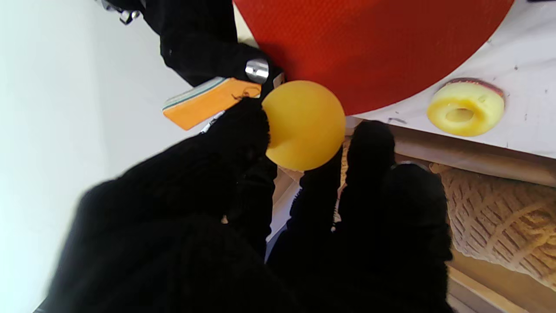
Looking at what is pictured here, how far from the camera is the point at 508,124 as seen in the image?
0.32 meters

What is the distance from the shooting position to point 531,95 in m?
0.27

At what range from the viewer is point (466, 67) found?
11.85 inches

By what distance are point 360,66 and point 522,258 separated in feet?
1.36

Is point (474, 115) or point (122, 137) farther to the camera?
point (122, 137)

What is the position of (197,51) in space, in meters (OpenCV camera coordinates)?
(-0.054, -0.074, 0.162)

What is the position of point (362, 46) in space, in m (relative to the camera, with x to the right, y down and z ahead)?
(0.054, -0.070, 0.147)

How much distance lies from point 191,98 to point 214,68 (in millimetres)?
39

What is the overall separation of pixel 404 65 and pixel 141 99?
0.92 m

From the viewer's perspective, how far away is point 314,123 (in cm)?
11.2

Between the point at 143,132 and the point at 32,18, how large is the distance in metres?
0.43

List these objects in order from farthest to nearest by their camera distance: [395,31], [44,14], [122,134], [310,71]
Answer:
[122,134], [44,14], [310,71], [395,31]

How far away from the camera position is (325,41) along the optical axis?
5.83 inches

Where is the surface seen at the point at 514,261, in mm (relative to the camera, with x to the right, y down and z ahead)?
(352, 152, 344)

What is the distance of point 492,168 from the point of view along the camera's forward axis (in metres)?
0.44

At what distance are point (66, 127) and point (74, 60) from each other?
0.21 meters

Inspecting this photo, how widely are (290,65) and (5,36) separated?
829mm

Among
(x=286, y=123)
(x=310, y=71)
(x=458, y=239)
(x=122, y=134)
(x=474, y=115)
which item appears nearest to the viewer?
(x=286, y=123)

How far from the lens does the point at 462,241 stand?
40.5 cm

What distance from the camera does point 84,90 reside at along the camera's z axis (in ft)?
2.39

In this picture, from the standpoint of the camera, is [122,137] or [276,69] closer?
[276,69]

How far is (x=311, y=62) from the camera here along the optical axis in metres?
0.16

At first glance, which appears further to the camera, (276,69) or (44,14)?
(44,14)
